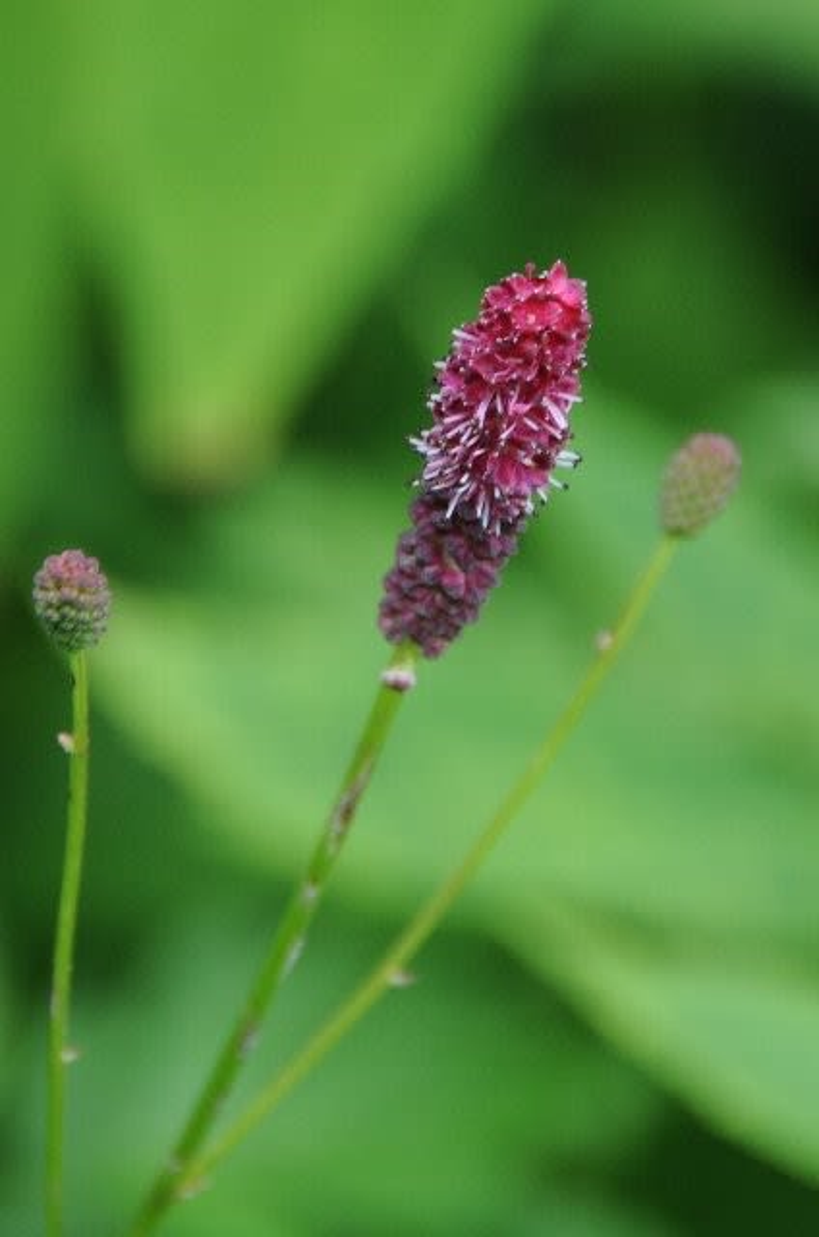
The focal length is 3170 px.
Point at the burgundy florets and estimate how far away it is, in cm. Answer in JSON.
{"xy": [487, 453], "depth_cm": 19.1}
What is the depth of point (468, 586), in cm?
19.7
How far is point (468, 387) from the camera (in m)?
0.191
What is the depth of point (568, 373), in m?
0.193
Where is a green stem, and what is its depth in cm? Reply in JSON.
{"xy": [443, 891], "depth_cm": 21.2}
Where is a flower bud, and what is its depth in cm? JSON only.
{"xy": [72, 600], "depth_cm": 19.3}
